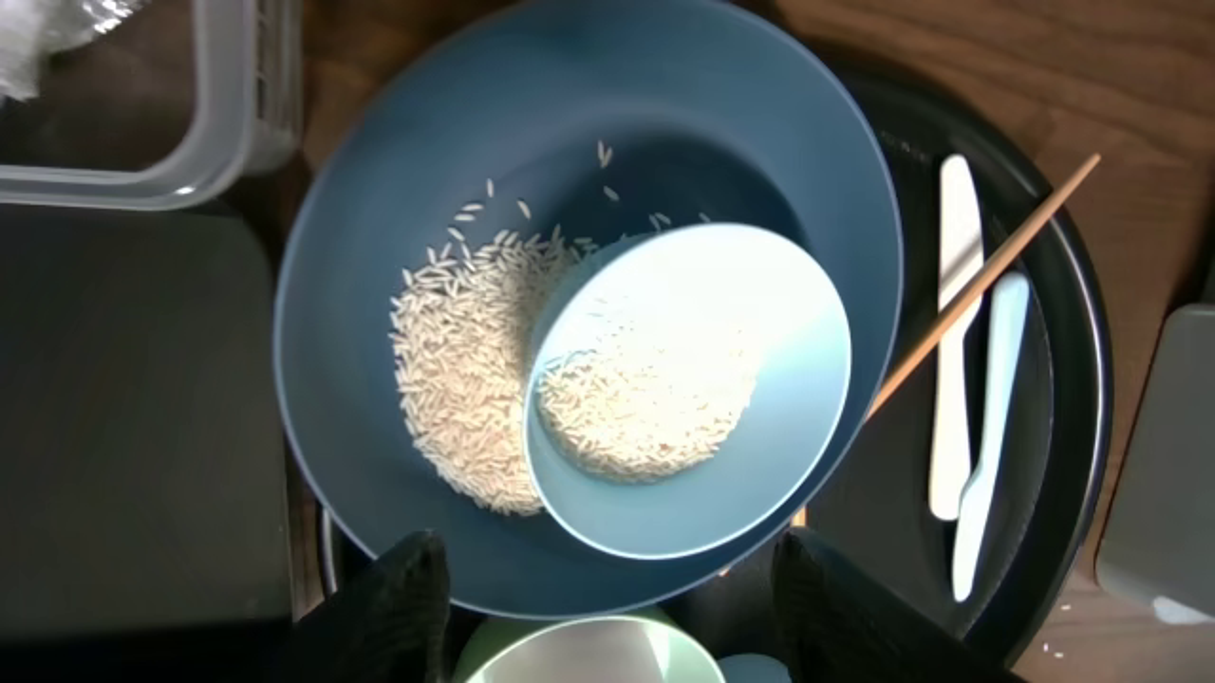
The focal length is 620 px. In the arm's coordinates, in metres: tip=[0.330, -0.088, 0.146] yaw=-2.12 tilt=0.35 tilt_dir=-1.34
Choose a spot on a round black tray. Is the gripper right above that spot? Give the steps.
Round black tray: pixel (1064, 418)
Going straight down, the gripper lands at: (514, 357)
Gap right in the image ≈ 0.275 m
Gap up in the image ≈ -0.046 m
Image right, in the arm's axes = (cos(yaw), sin(yaw)) = (cos(-2.12), sin(-2.12)) = (-0.522, -0.853)
Image up, in the arm's axes = (-sin(yaw), cos(yaw)) = (0.853, -0.522)
Move = gap right × image right + gap up × image up = 0.275 × (-0.522, -0.853) + (-0.046) × (0.853, -0.522) = (-0.183, -0.211) m
Goal = tip + move = (0.330, -0.088) + (-0.183, -0.211) = (0.147, -0.299) m
Distance to move = √((-0.183)² + (-0.211)²) = 0.279 m
Lined up (within 0.02 m)? 0.279 ≥ 0.02, so no
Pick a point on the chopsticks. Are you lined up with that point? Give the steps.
Chopsticks: pixel (988, 281)
Going straight down, the gripper lands at: (514, 357)
Gap right in the image ≈ 0.201 m
Gap up in the image ≈ 0.026 m
Image right, in the arm's axes = (cos(yaw), sin(yaw)) = (cos(-2.12), sin(-2.12)) = (-0.522, -0.853)
Image up, in the arm's axes = (-sin(yaw), cos(yaw)) = (0.853, -0.522)
Move = gap right × image right + gap up × image up = 0.201 × (-0.522, -0.853) + 0.026 × (0.853, -0.522) = (-0.083, -0.185) m
Goal = tip + move = (0.330, -0.088) + (-0.083, -0.185) = (0.247, -0.273) m
Distance to move = √((-0.083)² + (-0.185)²) = 0.203 m
Lined up (within 0.02 m)? 0.203 ≥ 0.02, so no
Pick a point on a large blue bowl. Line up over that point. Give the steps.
Large blue bowl: pixel (437, 247)
Going straight down, the gripper lands at: (514, 357)
Gap right in the image ≈ -0.025 m
Gap up in the image ≈ 0.040 m
Image right, in the arm's axes = (cos(yaw), sin(yaw)) = (cos(-2.12), sin(-2.12)) = (-0.522, -0.853)
Image up, in the arm's axes = (-sin(yaw), cos(yaw)) = (0.853, -0.522)
Move = gap right × image right + gap up × image up = -0.025 × (-0.522, -0.853) + 0.040 × (0.853, -0.522) = (0.047, 0.000) m
Goal = tip + move = (0.330, -0.088) + (0.047, 0.000) = (0.377, -0.088) m
Distance to move = √(0.047² + 0.000²) = 0.047 m
Already lined up (within 0.02 m)? 0.047 ≥ 0.02, so no
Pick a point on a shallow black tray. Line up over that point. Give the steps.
Shallow black tray: pixel (131, 418)
Going straight down, the gripper lands at: (514, 357)
Gap right in the image ≈ -0.132 m
Gap up in the image ≈ -0.020 m
Image right, in the arm's axes = (cos(yaw), sin(yaw)) = (cos(-2.12), sin(-2.12)) = (-0.522, -0.853)
Image up, in the arm's axes = (-sin(yaw), cos(yaw)) = (0.853, -0.522)
Move = gap right × image right + gap up × image up = -0.132 × (-0.522, -0.853) + (-0.020) × (0.853, -0.522) = (0.052, 0.123) m
Goal = tip + move = (0.330, -0.088) + (0.052, 0.123) = (0.382, 0.035) m
Distance to move = √(0.052² + 0.123²) = 0.134 m
Already lined up (within 0.02 m)? 0.134 ≥ 0.02, so no
